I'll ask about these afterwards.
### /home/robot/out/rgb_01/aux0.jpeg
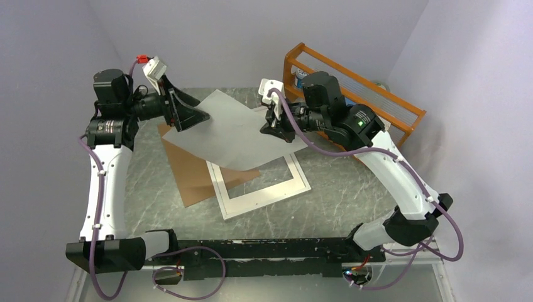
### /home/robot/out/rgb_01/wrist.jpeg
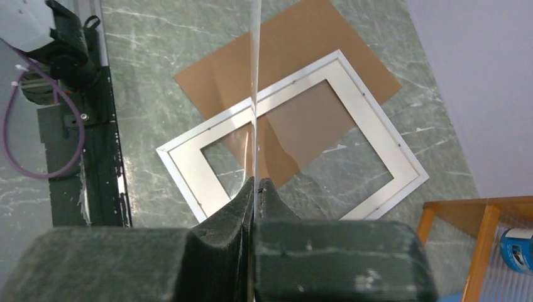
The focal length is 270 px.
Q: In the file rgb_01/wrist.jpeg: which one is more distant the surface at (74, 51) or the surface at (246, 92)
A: surface at (246, 92)
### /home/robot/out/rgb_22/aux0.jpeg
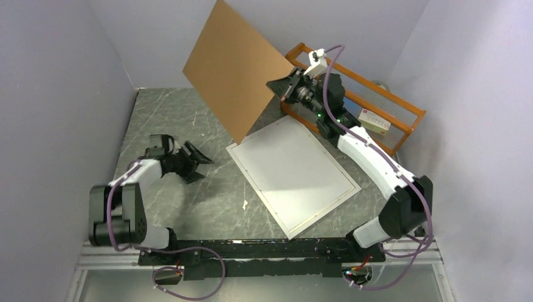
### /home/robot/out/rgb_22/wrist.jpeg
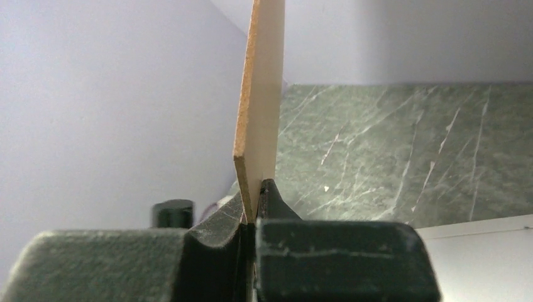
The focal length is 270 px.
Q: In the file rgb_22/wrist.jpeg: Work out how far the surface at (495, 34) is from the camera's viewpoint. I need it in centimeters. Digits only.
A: 38.7
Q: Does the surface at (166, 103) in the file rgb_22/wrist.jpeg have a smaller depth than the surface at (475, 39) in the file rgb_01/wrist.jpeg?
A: no
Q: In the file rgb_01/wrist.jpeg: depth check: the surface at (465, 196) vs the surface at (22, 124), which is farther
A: surface at (465, 196)
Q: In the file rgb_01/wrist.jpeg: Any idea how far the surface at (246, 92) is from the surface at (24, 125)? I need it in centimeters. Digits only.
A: 40.3
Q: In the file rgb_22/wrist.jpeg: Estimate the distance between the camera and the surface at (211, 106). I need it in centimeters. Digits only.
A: 76.5
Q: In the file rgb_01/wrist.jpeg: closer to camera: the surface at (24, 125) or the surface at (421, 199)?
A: surface at (24, 125)
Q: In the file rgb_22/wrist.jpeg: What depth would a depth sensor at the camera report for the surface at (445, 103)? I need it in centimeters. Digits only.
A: 49.6
